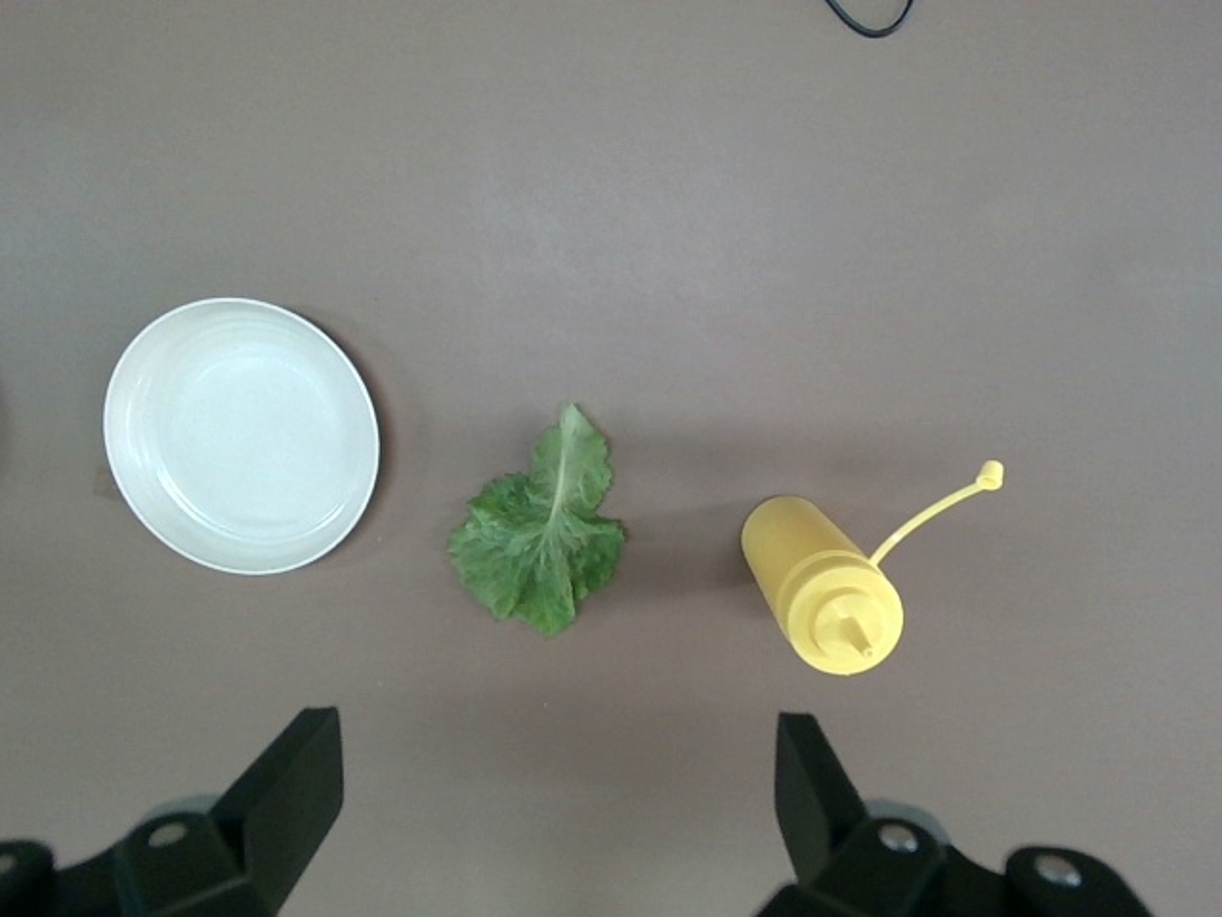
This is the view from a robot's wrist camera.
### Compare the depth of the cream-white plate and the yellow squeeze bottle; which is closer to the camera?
The yellow squeeze bottle.

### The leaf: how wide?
13.8 cm.

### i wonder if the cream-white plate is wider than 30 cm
Nope.

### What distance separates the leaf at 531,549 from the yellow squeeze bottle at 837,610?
23.7 cm.

